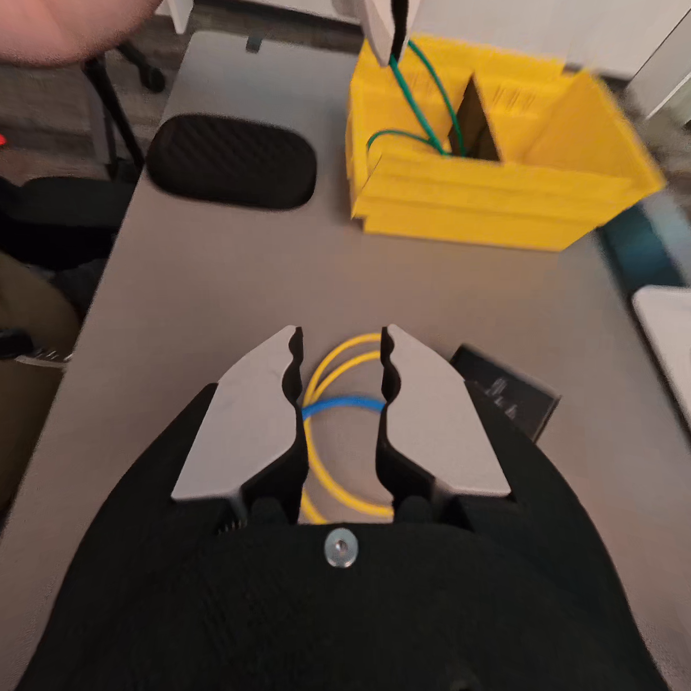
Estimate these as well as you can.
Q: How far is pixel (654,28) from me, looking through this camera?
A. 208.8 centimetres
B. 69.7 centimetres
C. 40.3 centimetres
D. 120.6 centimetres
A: A. 208.8 centimetres
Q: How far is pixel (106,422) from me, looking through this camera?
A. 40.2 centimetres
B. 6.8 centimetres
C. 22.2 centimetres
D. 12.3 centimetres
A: C. 22.2 centimetres
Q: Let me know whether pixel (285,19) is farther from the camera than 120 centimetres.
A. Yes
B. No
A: A. Yes
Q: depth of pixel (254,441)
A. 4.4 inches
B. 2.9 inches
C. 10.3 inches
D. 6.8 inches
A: B. 2.9 inches
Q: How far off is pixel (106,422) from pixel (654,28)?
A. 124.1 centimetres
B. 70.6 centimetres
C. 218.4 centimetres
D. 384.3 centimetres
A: D. 384.3 centimetres
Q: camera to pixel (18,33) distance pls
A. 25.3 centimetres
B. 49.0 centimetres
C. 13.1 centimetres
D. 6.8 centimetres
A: A. 25.3 centimetres
